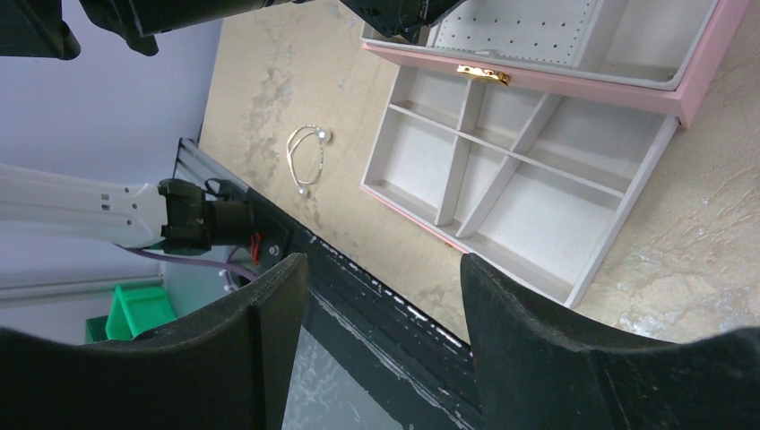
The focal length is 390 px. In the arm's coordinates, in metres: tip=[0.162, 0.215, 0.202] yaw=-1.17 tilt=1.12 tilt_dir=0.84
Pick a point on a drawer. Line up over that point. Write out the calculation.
Drawer: at (421, 152)
Going straight down, the gripper lands at: (551, 251)
Error right in the picture ≈ -0.116 m
Error up in the picture ≈ 0.093 m
Picture right, in the arm's axes = (cos(yaw), sin(yaw)) = (cos(-1.17), sin(-1.17)) = (0.390, -0.921)
Picture up, in the arm's axes = (-sin(yaw), cos(yaw)) = (0.921, 0.390)
Move = error right · picture right + error up · picture up = -0.116 · (0.390, -0.921) + 0.093 · (0.921, 0.390) = (0.040, 0.143) m
New position = tip + move = (0.162, 0.215) + (0.040, 0.143) = (0.202, 0.358) m
Length of the move = √(0.040² + 0.143²) = 0.148 m
Already lined up (within 0.02 m)? 0.148 ≥ 0.02, so no
